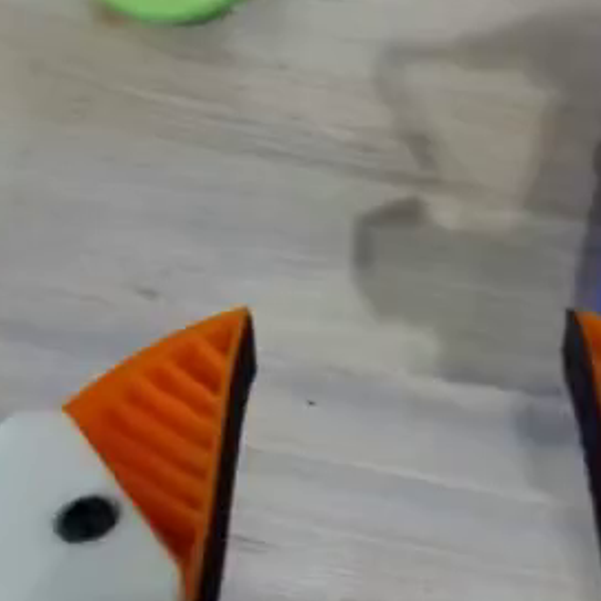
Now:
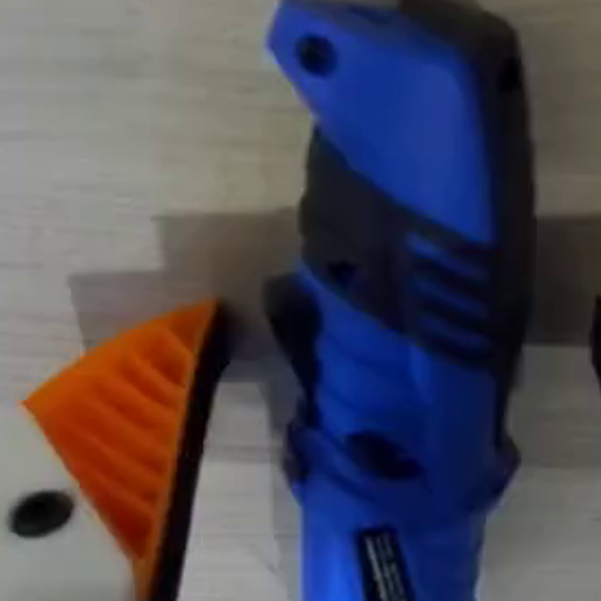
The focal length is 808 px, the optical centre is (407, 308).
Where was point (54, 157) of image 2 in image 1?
[537, 10]
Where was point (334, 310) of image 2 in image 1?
out of view
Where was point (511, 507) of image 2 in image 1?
out of view
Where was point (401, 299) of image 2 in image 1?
out of view
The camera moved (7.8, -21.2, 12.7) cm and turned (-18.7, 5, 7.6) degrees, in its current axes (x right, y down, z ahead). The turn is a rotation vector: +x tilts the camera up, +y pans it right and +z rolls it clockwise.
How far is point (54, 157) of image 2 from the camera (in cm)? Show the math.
Match in image 1: (537, 10)
Lens distortion: small
With the camera's turn undone = (537, 10) rotated by (18.7, -5, -7.6) degrees = (416, -354)
Disparity in y = -354 − 157 = -511 px
Pixels from centre = -354 − 308 = -662 px
Depth = (focal length × move down − pixels from centre × move ahead) / disparity = (808 × (-21.2) − (-662) × 12.7) / (-511) = (-17129.6 − (-8407.4)) / (-511) = -8722.2 / (-511) = 17.1 cm
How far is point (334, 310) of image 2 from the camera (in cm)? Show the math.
Match in image 1: out of view, so can't triangulate
Estimated depth ≈ 15.6 cm
